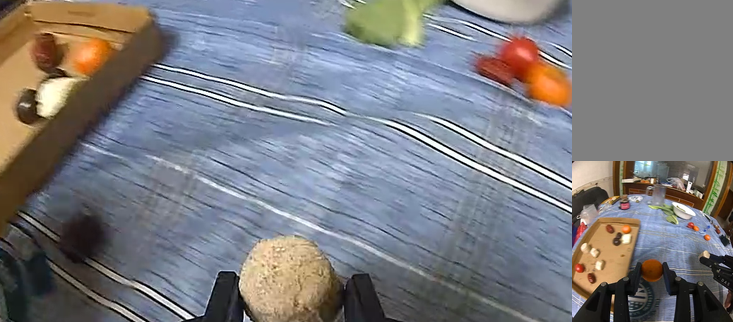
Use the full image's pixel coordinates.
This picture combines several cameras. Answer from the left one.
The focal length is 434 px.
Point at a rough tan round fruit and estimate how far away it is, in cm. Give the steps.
Pixel: (291, 301)
Edge pixels: (247, 313), (334, 267)
Apparent size = sqrt((334 - 247)**2 + (313 - 267)**2) = 98 px
Physical size ~ 2.6 cm
Distance from the camera = focal length * physical size / apparent size = 434 * 2.6 / 98 = 11.5 cm
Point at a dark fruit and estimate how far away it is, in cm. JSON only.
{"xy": [81, 232], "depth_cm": 21.0}
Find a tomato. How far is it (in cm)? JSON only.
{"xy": [519, 53], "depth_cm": 25.0}
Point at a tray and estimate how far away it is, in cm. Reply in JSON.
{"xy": [127, 53], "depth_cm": 28.3}
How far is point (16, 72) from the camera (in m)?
0.344
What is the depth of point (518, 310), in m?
0.170
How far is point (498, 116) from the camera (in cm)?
23.4
